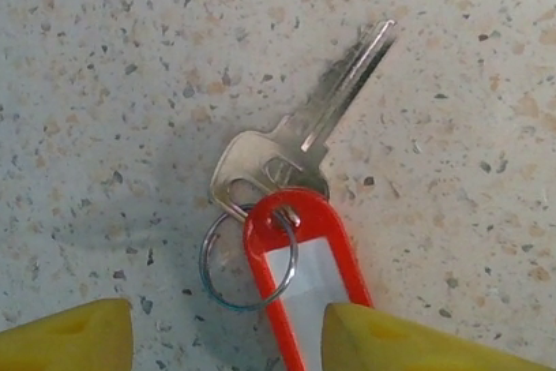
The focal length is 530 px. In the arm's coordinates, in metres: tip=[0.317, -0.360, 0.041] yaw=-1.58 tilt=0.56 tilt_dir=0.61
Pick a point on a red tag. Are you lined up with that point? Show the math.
Red tag: pixel (329, 276)
Where the gripper would land: (264, 290)
Gap right in the picture ≈ 0.014 m
Gap up in the picture ≈ 0.004 m
Picture right, in the arm's axes = (cos(yaw), sin(yaw)) = (cos(-1.58), sin(-1.58)) = (-0.009, -1.000)
Picture up, in the arm's axes = (-sin(yaw), cos(yaw)) = (1.000, -0.009)
Move = gap right × picture right + gap up × picture up = 0.014 × (-0.009, -1.000) + 0.004 × (1.000, -0.009) = (0.004, -0.014) m
New position = tip + move = (0.317, -0.360) + (0.004, -0.014) = (0.321, -0.374) m
Distance to move = √(0.004² + (-0.014)²) = 0.015 m
Lined up (within 0.02 m)? 0.015 < 0.02, so yes
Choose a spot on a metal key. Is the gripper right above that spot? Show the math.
Metal key: pixel (277, 160)
Where the gripper would land: (264, 290)
Gap right in the picture ≈ 0.003 m
Gap up in the picture ≈ 0.029 m
Picture right, in the arm's axes = (cos(yaw), sin(yaw)) = (cos(-1.58), sin(-1.58)) = (-0.009, -1.000)
Picture up, in the arm's axes = (-sin(yaw), cos(yaw)) = (1.000, -0.009)
Move = gap right × picture right + gap up × picture up = 0.003 × (-0.009, -1.000) + 0.029 × (1.000, -0.009) = (0.029, -0.003) m
New position = tip + move = (0.317, -0.360) + (0.029, -0.003) = (0.346, -0.363) m
Distance to move = √(0.029² + (-0.003)²) = 0.029 m
Lined up (within 0.02 m)? 0.029 ≥ 0.02, so no
